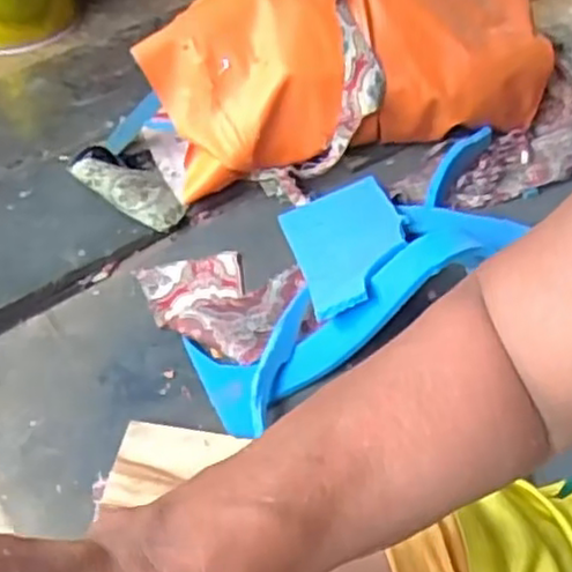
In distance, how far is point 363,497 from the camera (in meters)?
0.290

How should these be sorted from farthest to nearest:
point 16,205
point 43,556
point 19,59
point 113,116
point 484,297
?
point 19,59, point 113,116, point 16,205, point 484,297, point 43,556

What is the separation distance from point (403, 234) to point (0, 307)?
569 mm

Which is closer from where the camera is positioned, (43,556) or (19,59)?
(43,556)

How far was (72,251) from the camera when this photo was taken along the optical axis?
3.848 ft

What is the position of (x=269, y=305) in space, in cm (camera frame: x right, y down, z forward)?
(-2.2, 2.7, 105.8)

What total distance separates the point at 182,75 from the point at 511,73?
0.462 meters

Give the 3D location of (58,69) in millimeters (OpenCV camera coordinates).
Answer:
(-443, -418, 1575)

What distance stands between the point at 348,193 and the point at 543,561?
0.802m

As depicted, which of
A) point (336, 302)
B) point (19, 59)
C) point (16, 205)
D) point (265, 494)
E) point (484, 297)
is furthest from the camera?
point (19, 59)

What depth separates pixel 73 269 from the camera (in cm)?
114.1

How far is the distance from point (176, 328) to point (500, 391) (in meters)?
0.771

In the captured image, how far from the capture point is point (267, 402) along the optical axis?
967mm

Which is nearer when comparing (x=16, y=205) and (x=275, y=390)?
(x=275, y=390)

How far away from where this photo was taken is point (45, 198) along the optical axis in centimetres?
127.2

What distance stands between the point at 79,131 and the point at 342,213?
22.44 inches

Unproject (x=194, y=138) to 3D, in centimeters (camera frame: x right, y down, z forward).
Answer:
(-12.6, -20.3, 111.3)

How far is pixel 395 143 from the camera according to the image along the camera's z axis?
123.1 centimetres

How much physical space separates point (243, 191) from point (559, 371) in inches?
36.46

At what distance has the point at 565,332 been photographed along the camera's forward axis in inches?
11.87

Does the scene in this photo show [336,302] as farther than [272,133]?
No

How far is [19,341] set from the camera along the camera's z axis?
1.087 meters

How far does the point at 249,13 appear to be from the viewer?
109.5cm
